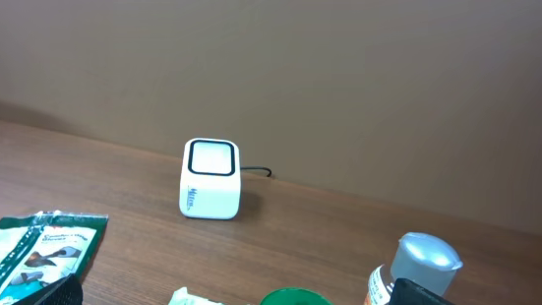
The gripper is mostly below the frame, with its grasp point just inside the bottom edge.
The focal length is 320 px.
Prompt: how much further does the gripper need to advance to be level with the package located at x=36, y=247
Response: That'd be 21.9 cm.

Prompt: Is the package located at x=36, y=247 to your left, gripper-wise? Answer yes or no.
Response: Yes.

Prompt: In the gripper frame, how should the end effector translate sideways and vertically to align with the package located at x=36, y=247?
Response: Shift 22.7 cm left and 15.1 cm down.

